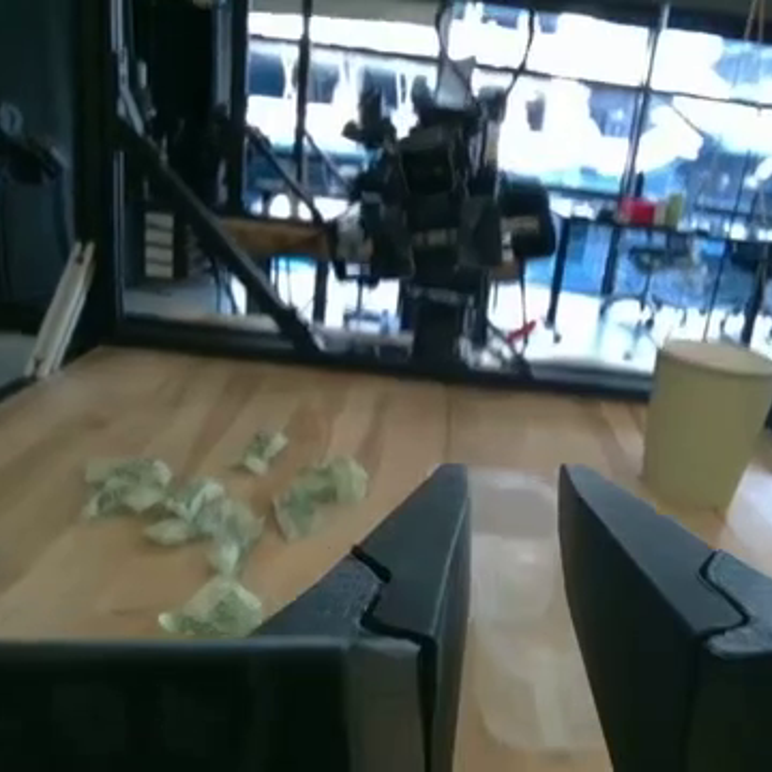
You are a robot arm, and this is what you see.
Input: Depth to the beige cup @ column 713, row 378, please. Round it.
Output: 51 cm
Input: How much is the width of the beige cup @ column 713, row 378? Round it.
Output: 8 cm
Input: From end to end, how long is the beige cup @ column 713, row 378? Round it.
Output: 13 cm
